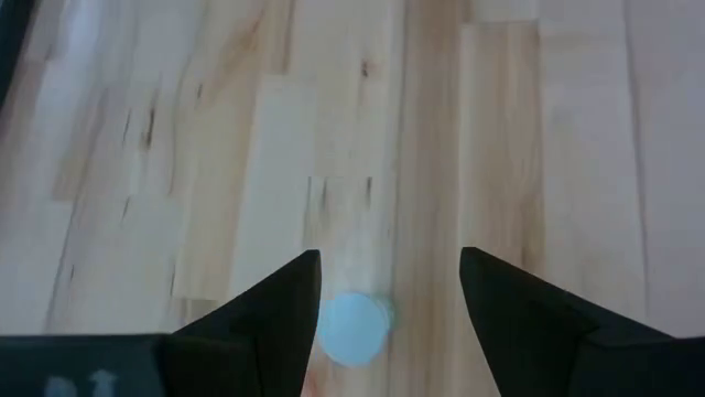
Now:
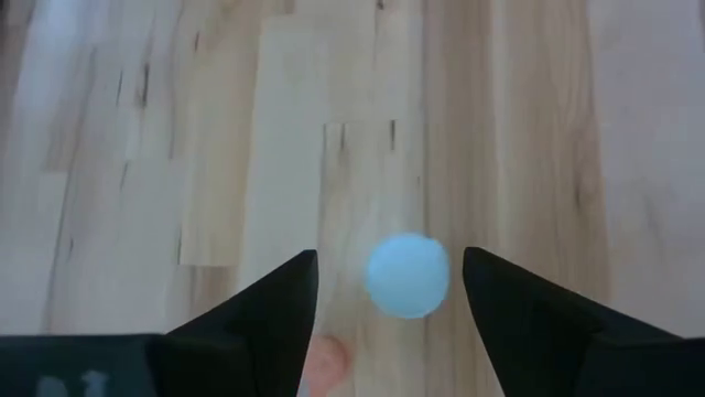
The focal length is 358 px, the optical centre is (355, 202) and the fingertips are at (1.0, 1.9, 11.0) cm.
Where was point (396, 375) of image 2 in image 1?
out of view
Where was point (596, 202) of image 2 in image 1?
[540, 262]
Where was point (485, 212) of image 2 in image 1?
[445, 265]
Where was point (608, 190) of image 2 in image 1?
[551, 252]
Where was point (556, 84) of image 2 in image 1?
[512, 155]
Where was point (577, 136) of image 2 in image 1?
[527, 202]
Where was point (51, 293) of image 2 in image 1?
[51, 312]
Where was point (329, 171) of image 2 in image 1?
[311, 221]
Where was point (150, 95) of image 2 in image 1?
[154, 138]
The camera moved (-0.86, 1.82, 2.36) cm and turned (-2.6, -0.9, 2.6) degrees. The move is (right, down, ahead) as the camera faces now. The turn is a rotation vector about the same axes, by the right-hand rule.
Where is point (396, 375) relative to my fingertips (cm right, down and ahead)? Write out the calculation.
Match in image 1: out of view, so can't triangulate
Depth ~ 16.3 cm
Right of the camera = (x - centre x) * depth / focal length = (396 - 355) * 16.3 / 358 = 1.9 cm
Down from the camera = (y - centre y) * depth / focal length = (375 - 202) * 16.3 / 358 = 7.9 cm
Offset = (right, down, depth) - fingertips = (1.9, 7.9, 16.3) - (1.0, 1.9, 11.0) = (0.9, 6.0, 5.3) cm
Between the fingers? no
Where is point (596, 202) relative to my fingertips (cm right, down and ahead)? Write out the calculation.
Match in image 1: (540, 262)
Lens distortion: small
With the camera's turn undone = (540, 262) rotated by (2.6, 0.9, -2.6) degrees = (548, 237)
Parallax in x = 548 - 596 = -48 px
Pixels from centre = 548 - 355 = 193 px
Depth = (focal length * move right - pixels from centre * move ahead) / parallax = (358 * (-0.86) - 193 * 2.36) / (-48) = (-307.88 - 455.48) / (-48) = -763.36 / (-48) = 15.9 cm
Right of the camera = (x - centre x) * depth / focal length = (596 - 355) * 15.9 / 358 = 10.7 cm
Down from the camera = (y - centre y) * depth / focal length = (202 - 202) * 15.9 / 358 = 0.0 cm
Offset = (right, down, depth) - fingertips = (10.7, 0.0, 15.9) - (1.0, 1.9, 11.0) = (9.7, -1.9, 4.9) cm
Between the fingers? no
